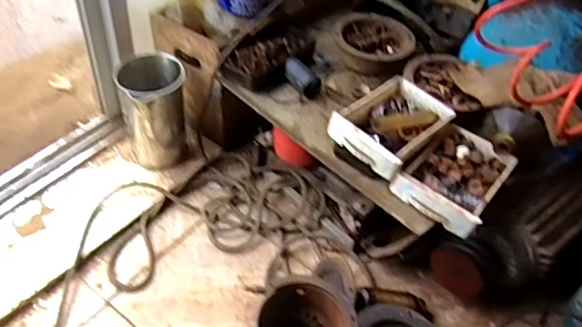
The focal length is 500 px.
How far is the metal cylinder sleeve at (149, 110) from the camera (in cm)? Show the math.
Edges: (143, 53), (173, 166)
True span ≈ 24.3 cm
Span in pixels = √((173 - 143)² + (166 - 53)²) = 117 px
Depth = focal length · true span / span in pixels = 500 · 24.3 / 117 = 103.8 cm
